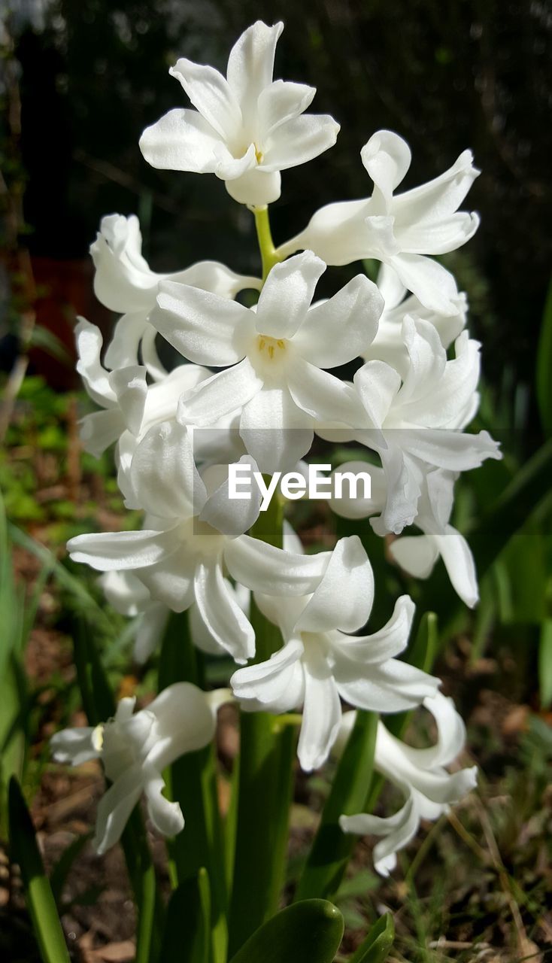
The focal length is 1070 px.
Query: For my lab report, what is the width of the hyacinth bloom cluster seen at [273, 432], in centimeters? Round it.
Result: It measures about 7 centimeters.
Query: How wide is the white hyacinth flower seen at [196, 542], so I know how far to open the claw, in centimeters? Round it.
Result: Something like 3 centimeters.
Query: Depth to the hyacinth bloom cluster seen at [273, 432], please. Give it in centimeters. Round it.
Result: About 16 centimeters.
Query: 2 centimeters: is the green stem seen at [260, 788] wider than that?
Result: No
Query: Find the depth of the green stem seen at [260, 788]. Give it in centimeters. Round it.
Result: Maybe 19 centimeters.
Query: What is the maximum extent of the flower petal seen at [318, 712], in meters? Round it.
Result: It's about 0.02 meters long.
